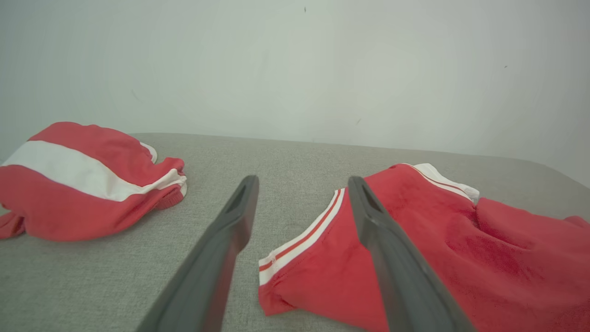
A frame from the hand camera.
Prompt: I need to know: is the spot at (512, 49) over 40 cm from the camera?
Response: yes

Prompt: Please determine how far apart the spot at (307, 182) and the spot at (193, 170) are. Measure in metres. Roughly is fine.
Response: 0.16 m

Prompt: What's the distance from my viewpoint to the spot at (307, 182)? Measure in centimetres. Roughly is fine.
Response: 31 cm

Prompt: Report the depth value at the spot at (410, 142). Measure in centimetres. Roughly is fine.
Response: 68 cm

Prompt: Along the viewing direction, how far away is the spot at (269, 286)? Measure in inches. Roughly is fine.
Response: 7 in

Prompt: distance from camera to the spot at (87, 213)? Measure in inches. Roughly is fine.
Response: 8 in

